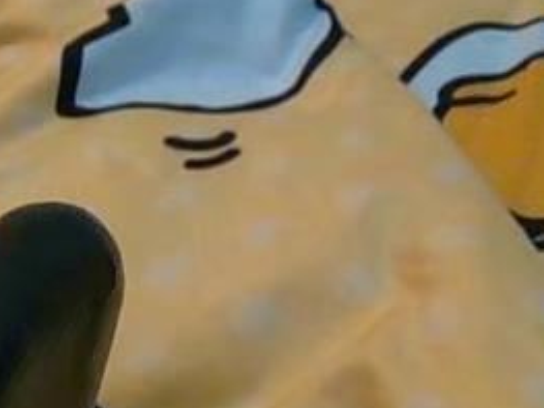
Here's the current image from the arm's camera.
point (x=511, y=243) observed depth (centimeters) = 21.6
point (x=524, y=79) distance from viewpoint (centimeters) = 33.0
closer: point (x=255, y=295) or point (x=528, y=98) = point (x=255, y=295)
viewer distance to point (x=102, y=1) (centimeters) = 29.7
